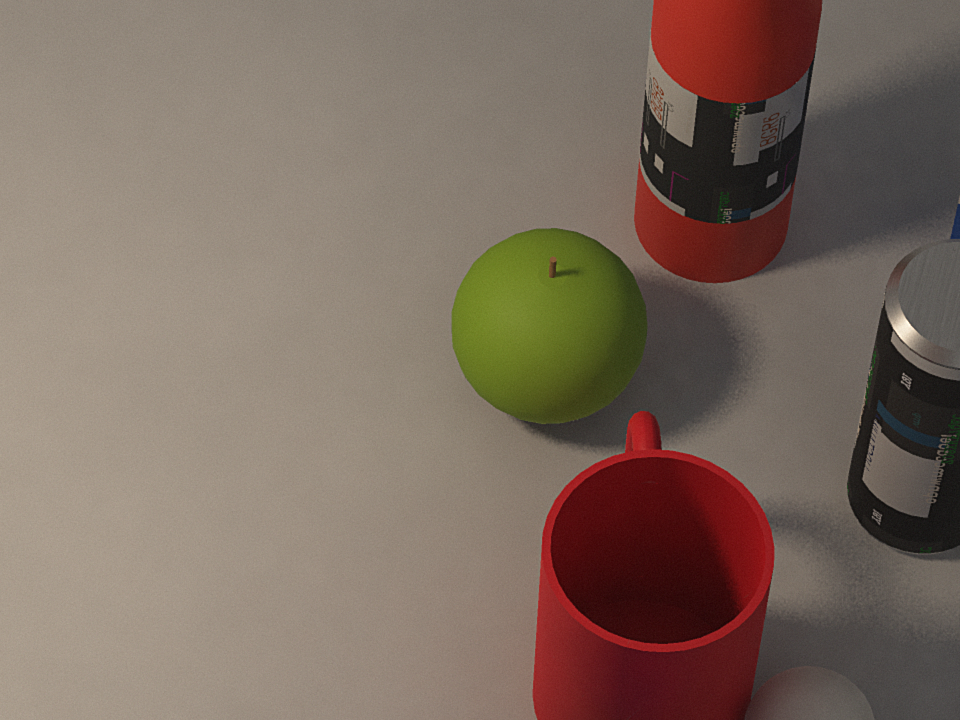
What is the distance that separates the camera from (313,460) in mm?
1336

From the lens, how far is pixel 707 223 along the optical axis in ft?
4.43

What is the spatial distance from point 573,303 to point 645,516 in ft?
0.30

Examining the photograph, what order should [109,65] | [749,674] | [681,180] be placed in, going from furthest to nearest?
[109,65], [681,180], [749,674]

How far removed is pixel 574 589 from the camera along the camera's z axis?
127.5 cm

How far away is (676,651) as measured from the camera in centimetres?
117.8

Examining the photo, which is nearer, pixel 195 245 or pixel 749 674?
pixel 749 674

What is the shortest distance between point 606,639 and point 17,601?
242mm

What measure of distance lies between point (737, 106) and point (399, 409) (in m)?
0.17

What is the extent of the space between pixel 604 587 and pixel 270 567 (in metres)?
0.12

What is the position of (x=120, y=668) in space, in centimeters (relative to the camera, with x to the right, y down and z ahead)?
(-12.9, 11.0, 128.8)

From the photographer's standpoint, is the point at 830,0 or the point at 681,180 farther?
the point at 830,0

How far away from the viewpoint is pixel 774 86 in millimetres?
1282

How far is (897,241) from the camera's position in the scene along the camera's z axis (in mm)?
1394

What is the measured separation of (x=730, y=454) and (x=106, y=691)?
248 mm

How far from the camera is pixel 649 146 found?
4.392 feet

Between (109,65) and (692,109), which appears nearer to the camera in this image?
(692,109)

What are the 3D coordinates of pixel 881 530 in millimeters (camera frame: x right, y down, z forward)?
(146, 62, 1310)

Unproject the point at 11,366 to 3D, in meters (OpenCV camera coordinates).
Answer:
(-0.177, 0.002, 1.356)

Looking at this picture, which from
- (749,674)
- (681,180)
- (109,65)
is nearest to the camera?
(749,674)

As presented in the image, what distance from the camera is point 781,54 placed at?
126.8 centimetres

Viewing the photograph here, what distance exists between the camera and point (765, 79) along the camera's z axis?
4.187ft

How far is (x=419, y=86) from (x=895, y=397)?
0.28 meters
